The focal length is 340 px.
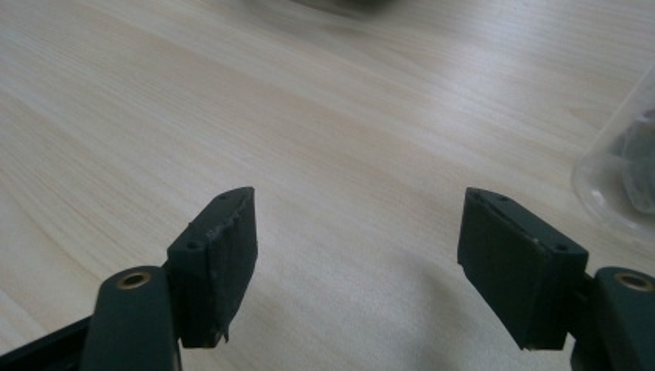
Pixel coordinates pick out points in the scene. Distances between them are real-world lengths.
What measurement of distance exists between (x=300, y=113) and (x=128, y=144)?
8.2cm

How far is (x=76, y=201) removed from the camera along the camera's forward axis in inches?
5.45

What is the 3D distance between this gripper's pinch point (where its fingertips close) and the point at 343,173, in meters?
0.034

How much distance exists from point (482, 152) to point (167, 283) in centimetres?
13.7

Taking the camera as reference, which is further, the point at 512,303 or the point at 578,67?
the point at 578,67

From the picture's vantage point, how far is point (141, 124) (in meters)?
0.163

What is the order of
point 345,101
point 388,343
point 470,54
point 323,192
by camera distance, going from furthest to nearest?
1. point 470,54
2. point 345,101
3. point 323,192
4. point 388,343

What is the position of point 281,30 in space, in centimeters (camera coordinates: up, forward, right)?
(9.7, 20.9, -2.8)

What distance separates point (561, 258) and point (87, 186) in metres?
0.168

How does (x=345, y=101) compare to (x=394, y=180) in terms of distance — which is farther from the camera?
(x=345, y=101)

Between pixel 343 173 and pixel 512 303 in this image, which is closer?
pixel 512 303

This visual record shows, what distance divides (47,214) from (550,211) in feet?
0.665

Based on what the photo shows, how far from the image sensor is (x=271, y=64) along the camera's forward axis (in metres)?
0.189

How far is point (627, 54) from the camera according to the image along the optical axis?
0.189m

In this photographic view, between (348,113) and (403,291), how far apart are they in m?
0.088

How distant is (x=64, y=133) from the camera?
0.527 ft

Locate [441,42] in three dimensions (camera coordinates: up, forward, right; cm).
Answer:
(8.5, 19.8, 6.8)

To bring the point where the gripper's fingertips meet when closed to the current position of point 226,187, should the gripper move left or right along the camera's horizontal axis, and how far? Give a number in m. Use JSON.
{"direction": "left", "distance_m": 0.051}

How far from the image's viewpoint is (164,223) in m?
0.132

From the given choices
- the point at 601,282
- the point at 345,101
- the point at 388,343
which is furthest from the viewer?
the point at 345,101

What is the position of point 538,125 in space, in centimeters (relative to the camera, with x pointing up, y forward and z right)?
(2.8, 15.9, 10.1)

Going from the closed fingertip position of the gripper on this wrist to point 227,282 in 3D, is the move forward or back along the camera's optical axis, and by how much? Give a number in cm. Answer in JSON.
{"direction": "back", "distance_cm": 3.9}

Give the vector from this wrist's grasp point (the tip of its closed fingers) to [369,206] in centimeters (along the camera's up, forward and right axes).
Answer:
(-0.2, 2.3, 0.8)

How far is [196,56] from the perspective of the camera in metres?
0.195

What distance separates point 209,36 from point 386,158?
140 mm

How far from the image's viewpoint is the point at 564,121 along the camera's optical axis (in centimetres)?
16.0

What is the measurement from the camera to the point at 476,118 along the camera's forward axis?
16.2 centimetres
